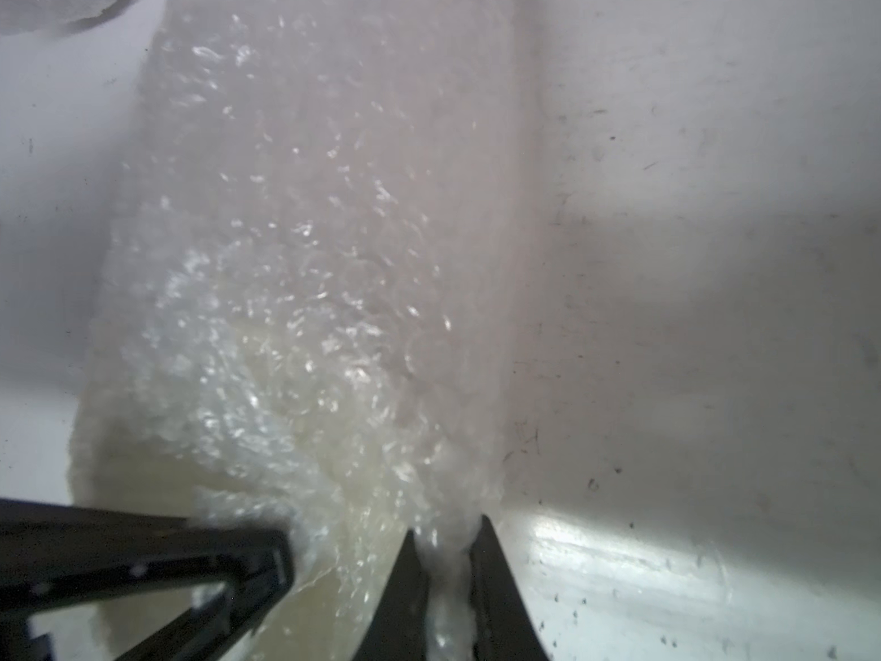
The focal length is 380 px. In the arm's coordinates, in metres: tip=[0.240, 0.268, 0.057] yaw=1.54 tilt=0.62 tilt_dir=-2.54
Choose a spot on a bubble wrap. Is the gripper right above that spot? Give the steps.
Bubble wrap: at (3, 7)
Spot straight below the gripper: (498, 476)
Error right in the image ≈ -0.222 m
Error up in the image ≈ 0.185 m
Image right, in the arm's axes = (cos(yaw), sin(yaw)) = (cos(1.54), sin(1.54)) = (0.031, 1.000)
Image up, in the arm's axes = (-sin(yaw), cos(yaw)) = (-1.000, 0.031)
Move = error right × image right + error up × image up = -0.222 × (0.031, 1.000) + 0.185 × (-1.000, 0.031) = (-0.192, -0.216) m
Goal = tip + move = (0.240, 0.268) + (-0.192, -0.216) = (0.048, 0.052) m
Distance to move = √((-0.192)² + (-0.216)²) = 0.289 m
Lined up (within 0.02 m)? 0.289 ≥ 0.02, so no
